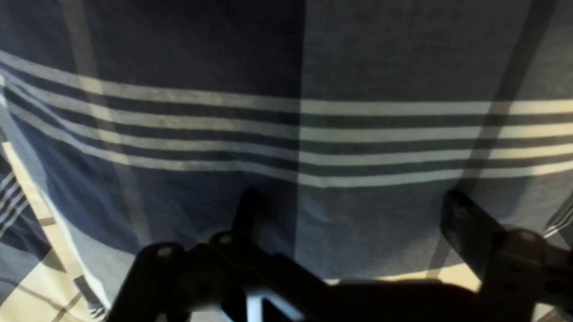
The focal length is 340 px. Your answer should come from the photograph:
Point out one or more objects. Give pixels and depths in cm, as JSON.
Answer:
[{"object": "bedspread", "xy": [23, 299], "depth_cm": 52.0}, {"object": "top pillow", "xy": [351, 144], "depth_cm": 13.3}, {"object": "navy-and-grey plaid pillow", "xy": [384, 139], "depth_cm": 13.3}]

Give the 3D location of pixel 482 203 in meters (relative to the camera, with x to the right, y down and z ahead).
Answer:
(0.091, 0.020, 0.160)

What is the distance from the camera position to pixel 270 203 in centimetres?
15.4

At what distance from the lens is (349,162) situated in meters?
0.137

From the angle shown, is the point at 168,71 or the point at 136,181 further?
the point at 136,181

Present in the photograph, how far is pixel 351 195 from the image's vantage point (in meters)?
0.146

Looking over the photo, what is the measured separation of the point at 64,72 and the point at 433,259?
0.186 m

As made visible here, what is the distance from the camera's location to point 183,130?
13.4 cm

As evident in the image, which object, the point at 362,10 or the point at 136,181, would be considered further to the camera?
the point at 136,181

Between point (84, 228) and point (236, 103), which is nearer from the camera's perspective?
point (236, 103)

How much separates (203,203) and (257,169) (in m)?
0.031

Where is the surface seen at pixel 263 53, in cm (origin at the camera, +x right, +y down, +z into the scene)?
(-0.8, -3.6, 11.4)

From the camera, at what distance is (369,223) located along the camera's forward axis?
6.22 inches

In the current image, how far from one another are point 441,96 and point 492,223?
0.051m

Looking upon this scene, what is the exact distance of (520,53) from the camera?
0.119 m

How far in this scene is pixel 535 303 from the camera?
80mm

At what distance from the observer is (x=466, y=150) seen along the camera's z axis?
5.61 inches

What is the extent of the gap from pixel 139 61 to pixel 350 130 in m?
0.079
